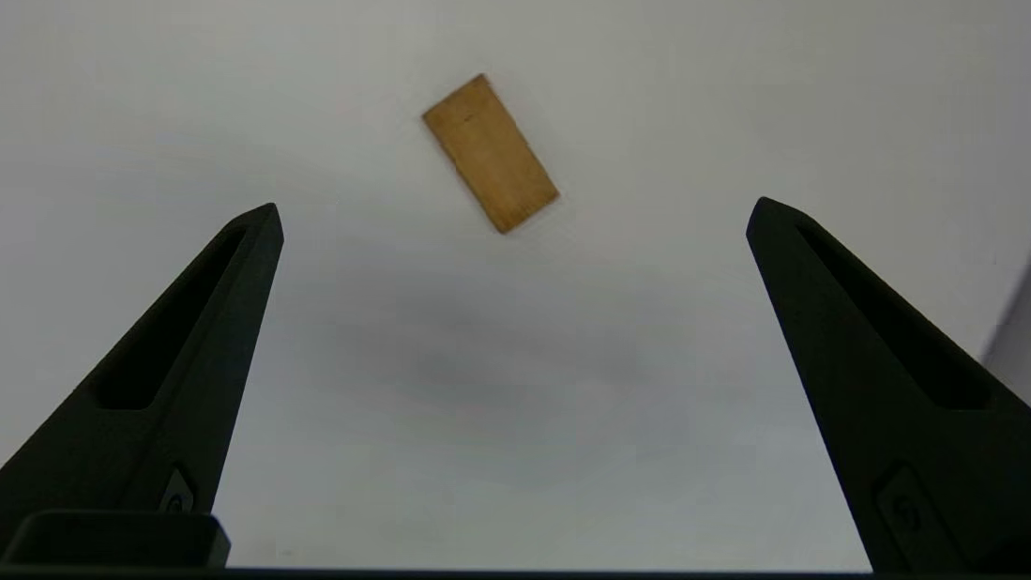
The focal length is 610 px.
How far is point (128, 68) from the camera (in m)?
0.266
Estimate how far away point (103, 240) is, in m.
0.273
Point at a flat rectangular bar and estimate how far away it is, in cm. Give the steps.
Location: (490, 151)
Opposite edges: (450, 93), (532, 215)
Apparent size = √((532 − 450)² + (215 − 93)²) = 147 px
Physical size ≈ 6.5 cm
Distance = focal length × physical size / apparent size = 610 × 6.5 / 147 = 27.0 cm
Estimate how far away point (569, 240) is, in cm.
29.9
